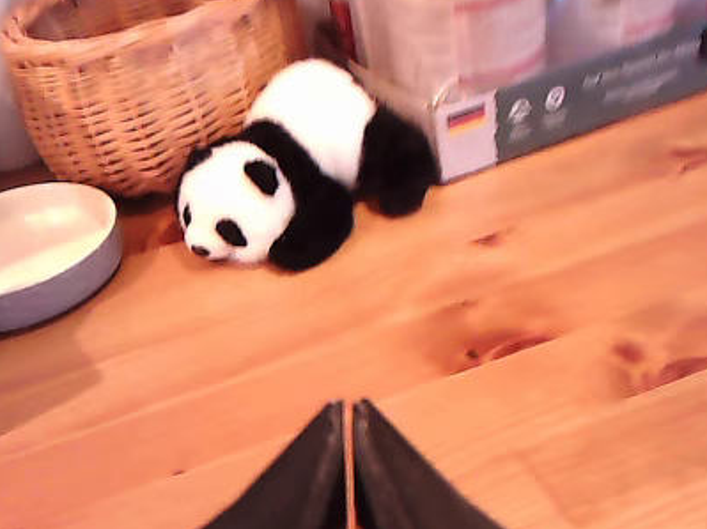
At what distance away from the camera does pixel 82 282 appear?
1.468 ft

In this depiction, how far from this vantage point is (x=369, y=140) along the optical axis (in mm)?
486

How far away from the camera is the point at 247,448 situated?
0.351m

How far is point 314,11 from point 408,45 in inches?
8.43

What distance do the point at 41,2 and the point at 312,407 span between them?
1.224ft

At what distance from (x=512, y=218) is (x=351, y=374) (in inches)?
6.01

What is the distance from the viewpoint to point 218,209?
44.3cm

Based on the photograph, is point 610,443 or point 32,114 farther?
point 32,114

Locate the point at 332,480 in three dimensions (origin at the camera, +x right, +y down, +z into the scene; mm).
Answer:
(-3, 29, 108)

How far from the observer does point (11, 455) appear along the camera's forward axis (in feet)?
1.199

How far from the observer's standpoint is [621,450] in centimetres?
32.6

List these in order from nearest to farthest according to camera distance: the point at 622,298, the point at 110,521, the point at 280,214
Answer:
the point at 110,521 → the point at 622,298 → the point at 280,214

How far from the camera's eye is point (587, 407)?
1.134 ft

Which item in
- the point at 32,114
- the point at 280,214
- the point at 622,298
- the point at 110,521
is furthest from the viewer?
the point at 32,114

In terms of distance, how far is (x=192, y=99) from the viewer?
493 millimetres

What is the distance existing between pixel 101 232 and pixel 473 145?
23.7cm

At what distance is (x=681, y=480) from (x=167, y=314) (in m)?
0.265

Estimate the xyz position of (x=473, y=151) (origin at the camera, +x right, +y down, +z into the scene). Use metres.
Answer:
(0.076, -0.071, 0.505)

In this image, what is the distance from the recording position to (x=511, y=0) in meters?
0.468

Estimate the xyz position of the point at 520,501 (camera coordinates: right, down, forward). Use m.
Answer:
(0.063, 0.091, 0.312)

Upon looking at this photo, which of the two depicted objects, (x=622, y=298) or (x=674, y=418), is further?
(x=622, y=298)

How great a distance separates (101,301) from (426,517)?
1.293 feet

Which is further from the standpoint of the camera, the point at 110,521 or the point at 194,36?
the point at 194,36
